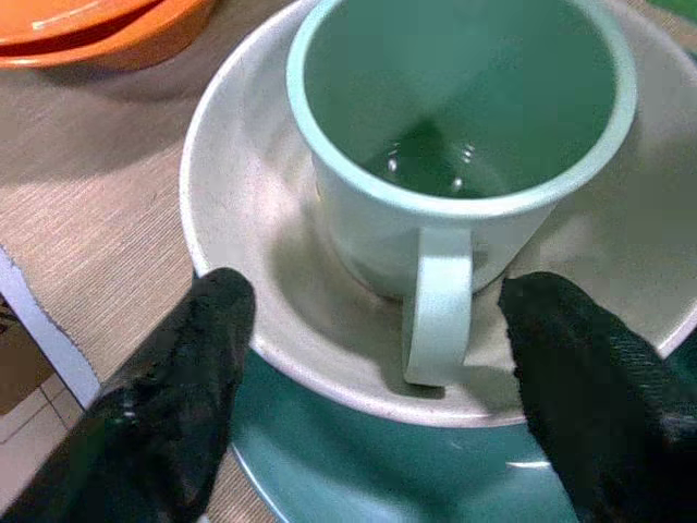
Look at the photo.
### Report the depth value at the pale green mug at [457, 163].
approx. 17.2 centimetres

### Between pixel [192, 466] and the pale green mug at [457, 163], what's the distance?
approx. 14.2 centimetres

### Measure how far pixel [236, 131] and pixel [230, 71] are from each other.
approx. 1.8 centimetres

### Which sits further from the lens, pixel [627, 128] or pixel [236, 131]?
pixel [236, 131]

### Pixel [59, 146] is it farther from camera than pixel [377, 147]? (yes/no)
yes

